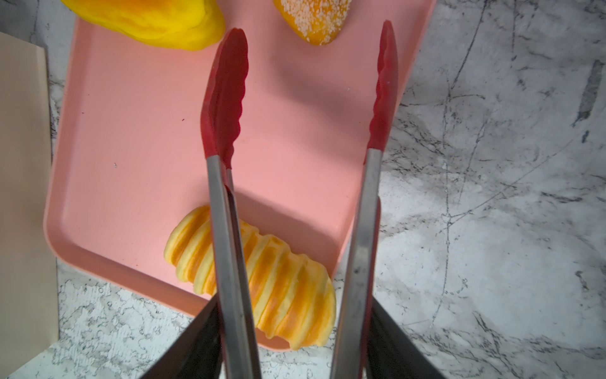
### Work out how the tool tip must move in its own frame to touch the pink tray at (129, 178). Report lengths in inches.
6.0in left, 0.1in up and 4.7in forward

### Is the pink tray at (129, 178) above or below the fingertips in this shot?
above

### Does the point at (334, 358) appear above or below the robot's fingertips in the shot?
below

